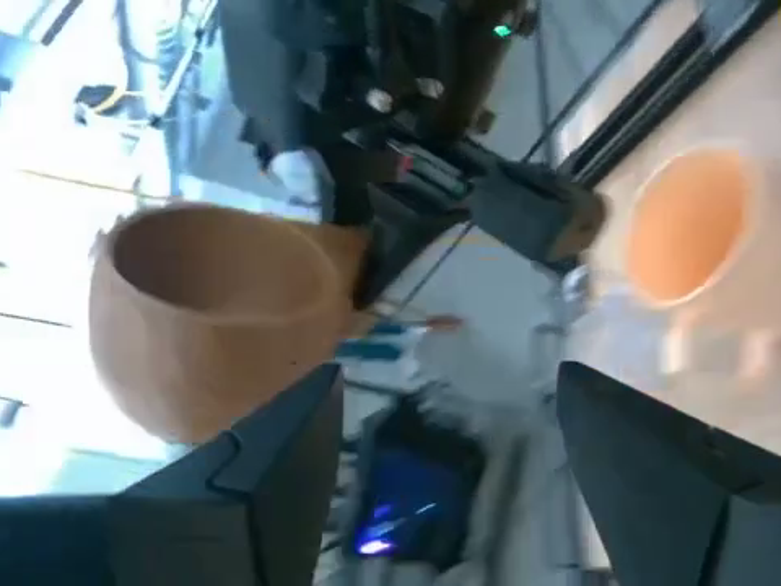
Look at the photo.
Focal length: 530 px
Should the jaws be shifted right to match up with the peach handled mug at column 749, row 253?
yes

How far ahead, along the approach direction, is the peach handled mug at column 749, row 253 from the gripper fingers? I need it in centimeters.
12.3 cm

